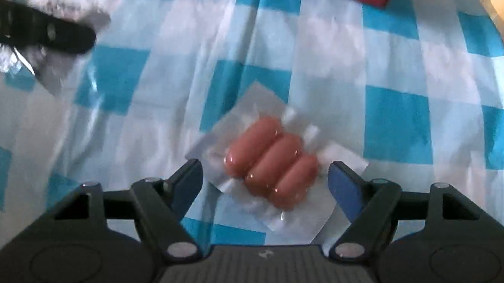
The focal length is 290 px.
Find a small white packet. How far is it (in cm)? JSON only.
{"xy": [297, 226], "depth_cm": 16.8}
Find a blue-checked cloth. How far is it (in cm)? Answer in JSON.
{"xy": [412, 84], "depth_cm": 21.0}
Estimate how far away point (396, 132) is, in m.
0.192
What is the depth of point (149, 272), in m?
0.047
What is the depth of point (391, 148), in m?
0.187
